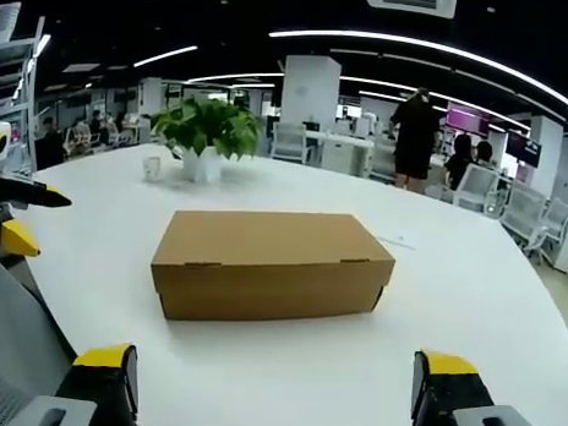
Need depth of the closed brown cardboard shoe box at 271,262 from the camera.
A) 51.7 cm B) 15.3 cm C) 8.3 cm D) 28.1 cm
D)
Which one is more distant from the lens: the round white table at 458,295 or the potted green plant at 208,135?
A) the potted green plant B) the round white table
A)
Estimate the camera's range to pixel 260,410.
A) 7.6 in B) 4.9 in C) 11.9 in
A)
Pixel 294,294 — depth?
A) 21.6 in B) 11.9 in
B)
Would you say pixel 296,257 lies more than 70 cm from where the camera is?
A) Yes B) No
B)
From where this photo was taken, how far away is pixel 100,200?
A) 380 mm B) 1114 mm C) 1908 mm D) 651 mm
D)
